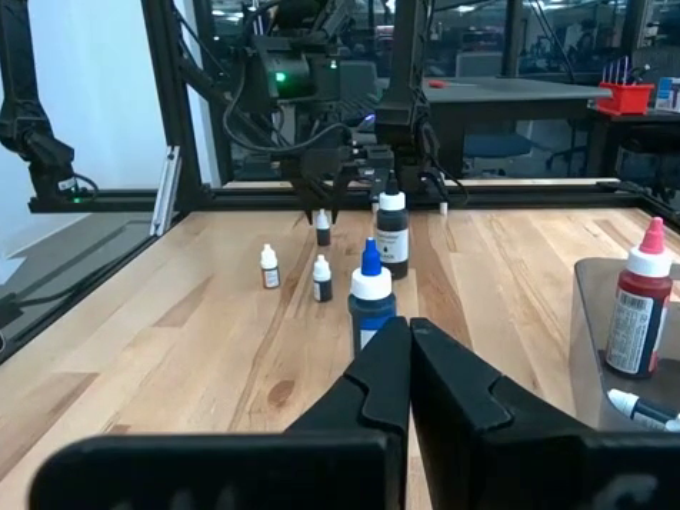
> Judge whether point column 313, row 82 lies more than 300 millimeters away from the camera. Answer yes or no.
Yes.
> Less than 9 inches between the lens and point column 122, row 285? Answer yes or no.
No.
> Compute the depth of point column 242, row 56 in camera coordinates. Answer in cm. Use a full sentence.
In camera coordinates, point column 242, row 56 has a depth of 48.8 centimeters.
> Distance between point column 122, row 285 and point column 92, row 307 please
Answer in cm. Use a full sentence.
Between point column 122, row 285 and point column 92, row 307, the distance is 5.3 centimeters.
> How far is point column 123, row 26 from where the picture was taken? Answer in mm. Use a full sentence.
Measured from the camera, point column 123, row 26 is 3305 millimeters away.
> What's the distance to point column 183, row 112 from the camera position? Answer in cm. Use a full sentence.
Point column 183, row 112 is at a depth of 73.1 centimeters.
